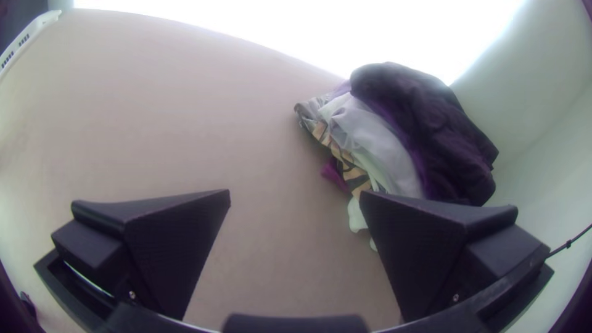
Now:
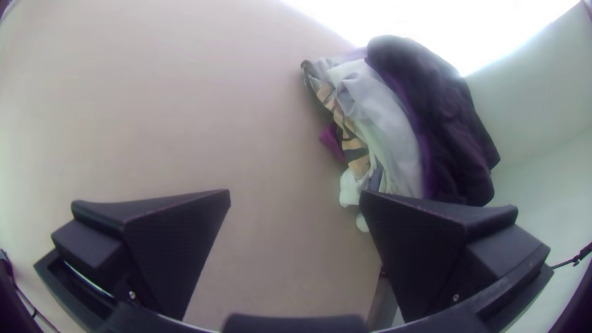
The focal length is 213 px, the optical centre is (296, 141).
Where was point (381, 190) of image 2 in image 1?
hidden
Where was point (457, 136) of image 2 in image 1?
[448, 143]
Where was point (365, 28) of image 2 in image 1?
[351, 59]
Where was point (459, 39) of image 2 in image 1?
[440, 47]
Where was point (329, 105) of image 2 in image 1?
[325, 142]
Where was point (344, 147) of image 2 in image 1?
[345, 178]
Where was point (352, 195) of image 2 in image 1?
[361, 220]
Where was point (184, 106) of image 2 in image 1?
[193, 161]
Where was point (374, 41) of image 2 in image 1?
[355, 73]
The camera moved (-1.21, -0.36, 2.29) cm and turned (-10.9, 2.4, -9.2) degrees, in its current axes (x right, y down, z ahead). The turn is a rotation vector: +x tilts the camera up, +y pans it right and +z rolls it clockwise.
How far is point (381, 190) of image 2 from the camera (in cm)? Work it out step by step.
Same point in image 1: hidden, so can't triangulate
Estimated depth: about 26.9 cm
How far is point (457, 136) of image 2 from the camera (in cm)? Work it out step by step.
Same point in image 1: (448, 143)
Lens distortion: too large to triangulate
Estimated depth: about 19.9 cm
